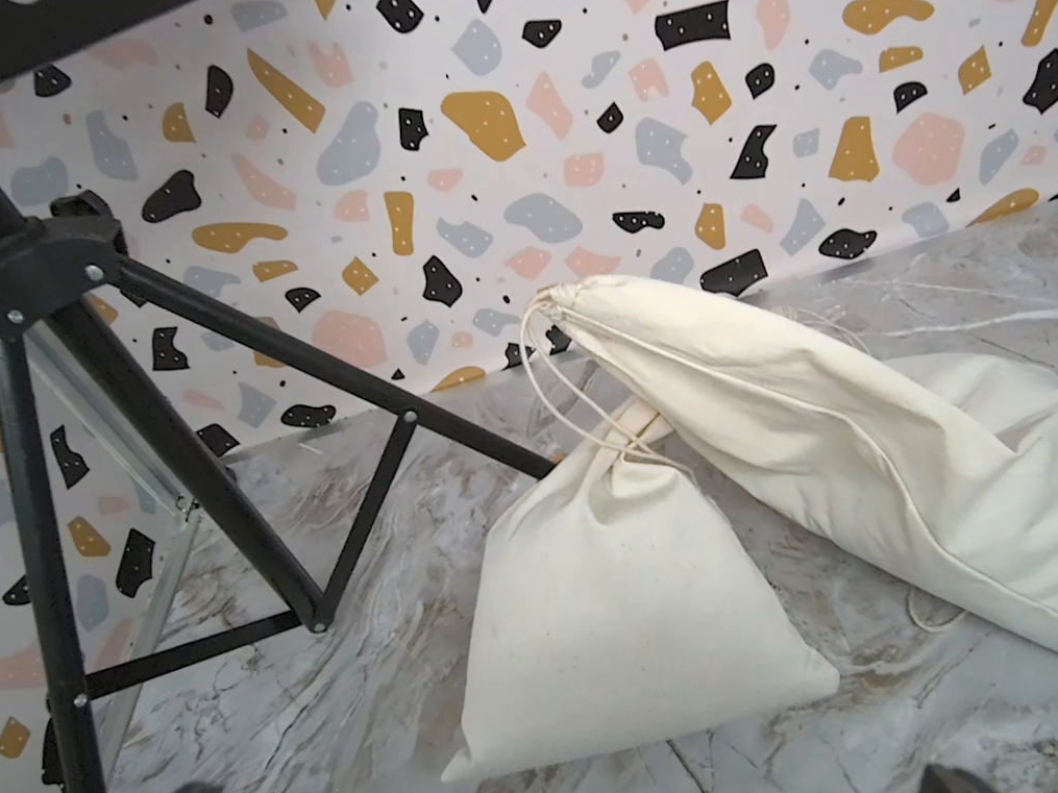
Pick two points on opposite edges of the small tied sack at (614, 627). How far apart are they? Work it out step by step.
Actual size ≈ 15.1 cm
Edges: (460, 734), (739, 541)
Apparent size = √((739 - 460)² + (734 - 541)²) = 339 px
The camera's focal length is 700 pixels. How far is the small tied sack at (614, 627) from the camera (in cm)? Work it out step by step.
Distance from the camera = focal length × actual size / apparent size = 700 × 15.1 / 339 = 31.2 cm
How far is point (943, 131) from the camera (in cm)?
54.8
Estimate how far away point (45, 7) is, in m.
0.24
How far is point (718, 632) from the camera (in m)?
0.30
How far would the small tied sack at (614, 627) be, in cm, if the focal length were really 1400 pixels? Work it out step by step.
Distance from the camera = focal length × actual size / apparent size = 1400 × 15.1 / 339 = 62.4 cm
